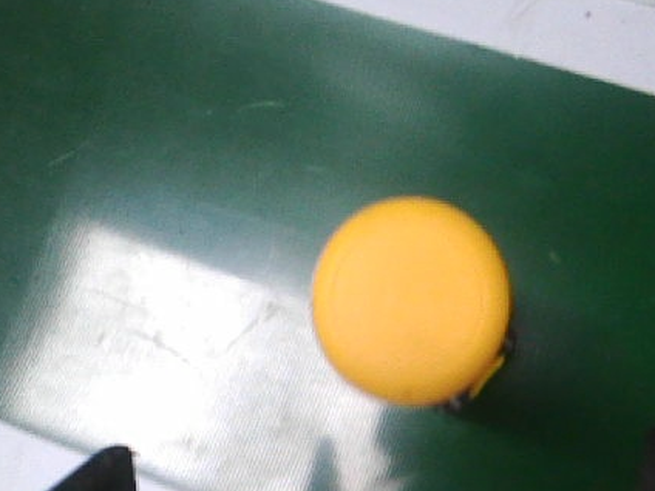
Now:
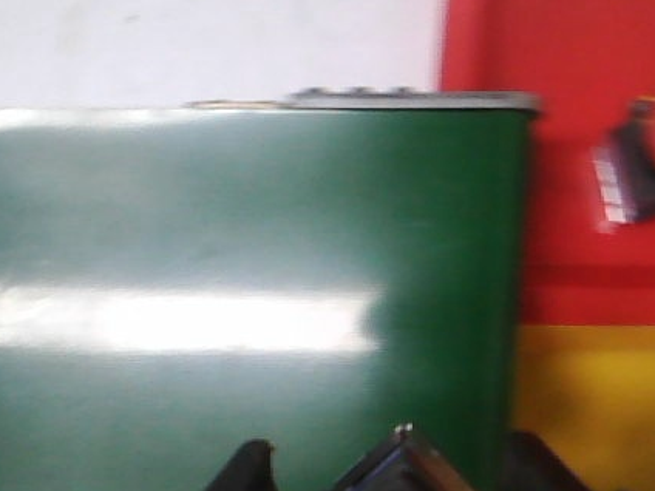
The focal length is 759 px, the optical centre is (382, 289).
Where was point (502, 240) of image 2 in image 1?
out of view
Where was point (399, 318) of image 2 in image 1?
out of view
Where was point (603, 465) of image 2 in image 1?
out of view
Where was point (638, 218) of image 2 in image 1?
out of view
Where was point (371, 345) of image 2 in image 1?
out of view
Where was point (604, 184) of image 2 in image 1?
out of view
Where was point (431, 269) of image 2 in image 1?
out of view
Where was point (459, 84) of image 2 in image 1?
out of view
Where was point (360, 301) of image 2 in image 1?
out of view
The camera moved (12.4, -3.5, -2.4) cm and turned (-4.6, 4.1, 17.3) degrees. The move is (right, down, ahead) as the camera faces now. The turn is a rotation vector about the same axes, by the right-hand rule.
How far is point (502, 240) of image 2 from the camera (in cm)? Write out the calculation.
In image 1: out of view, so can't triangulate
Estimated depth ~ 23.6 cm
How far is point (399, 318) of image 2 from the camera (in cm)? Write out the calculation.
In image 1: out of view, so can't triangulate
Estimated depth ~ 23.6 cm
